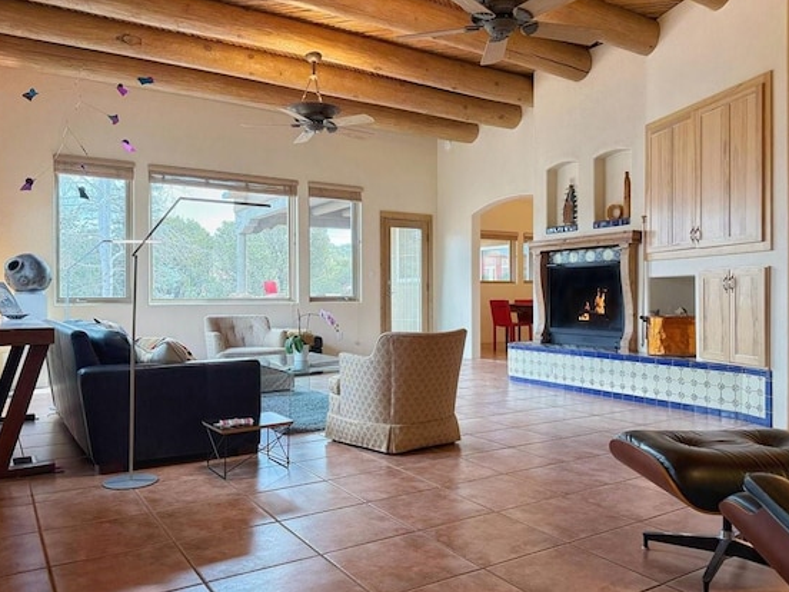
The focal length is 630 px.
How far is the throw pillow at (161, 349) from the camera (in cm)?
401.2
